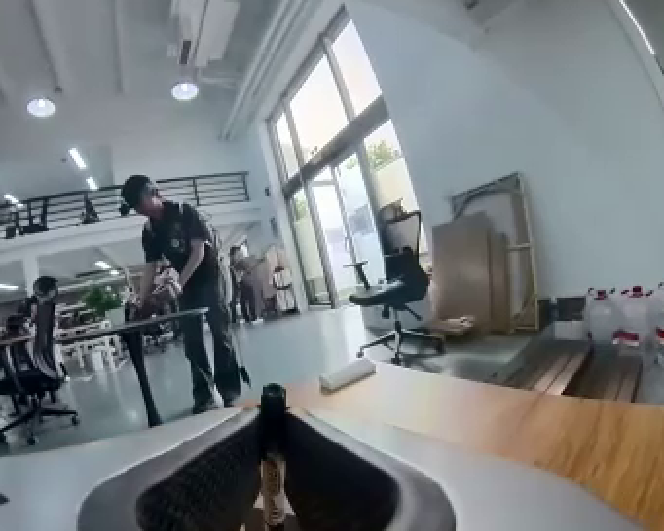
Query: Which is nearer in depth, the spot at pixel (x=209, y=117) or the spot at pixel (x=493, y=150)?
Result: The spot at pixel (x=493, y=150).
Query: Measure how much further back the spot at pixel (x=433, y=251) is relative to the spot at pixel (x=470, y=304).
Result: 0.41 m.
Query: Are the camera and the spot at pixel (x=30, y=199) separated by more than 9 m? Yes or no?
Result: No.
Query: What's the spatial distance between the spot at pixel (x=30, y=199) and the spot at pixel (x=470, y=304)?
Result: 7.81 m.
